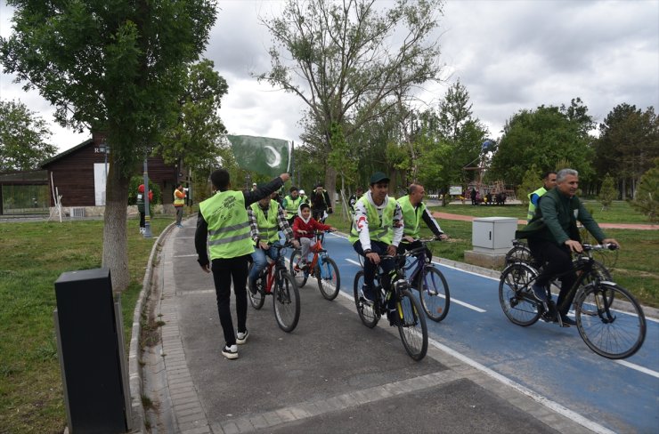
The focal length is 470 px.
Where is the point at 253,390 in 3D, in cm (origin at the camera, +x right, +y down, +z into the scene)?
(-70, 159, 425)

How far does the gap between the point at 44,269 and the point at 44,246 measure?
491 centimetres

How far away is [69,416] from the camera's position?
3293mm

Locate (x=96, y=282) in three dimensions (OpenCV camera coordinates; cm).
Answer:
(-166, 47, 332)

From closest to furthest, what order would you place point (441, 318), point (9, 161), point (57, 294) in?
point (57, 294) → point (441, 318) → point (9, 161)

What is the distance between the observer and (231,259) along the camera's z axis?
508 centimetres

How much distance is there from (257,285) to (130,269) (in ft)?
15.3

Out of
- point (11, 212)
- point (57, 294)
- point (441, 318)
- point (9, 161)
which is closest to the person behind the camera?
point (57, 294)

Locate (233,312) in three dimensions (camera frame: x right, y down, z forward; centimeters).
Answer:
(-143, 143, 696)

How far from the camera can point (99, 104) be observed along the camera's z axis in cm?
735

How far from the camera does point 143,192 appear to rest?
1764cm

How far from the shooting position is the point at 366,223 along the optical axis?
5223 mm

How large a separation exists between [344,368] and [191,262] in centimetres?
817

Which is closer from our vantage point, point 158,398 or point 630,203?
point 158,398

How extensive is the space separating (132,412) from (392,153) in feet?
122

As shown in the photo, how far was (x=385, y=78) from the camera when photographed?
28.3 meters

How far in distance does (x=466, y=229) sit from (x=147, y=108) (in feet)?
45.8

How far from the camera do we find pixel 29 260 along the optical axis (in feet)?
38.1

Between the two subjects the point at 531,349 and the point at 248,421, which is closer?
the point at 248,421

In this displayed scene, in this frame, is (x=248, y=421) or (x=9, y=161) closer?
(x=248, y=421)

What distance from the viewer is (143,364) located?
5.00 meters

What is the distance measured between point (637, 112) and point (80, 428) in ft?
272

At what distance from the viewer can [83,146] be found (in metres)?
36.3
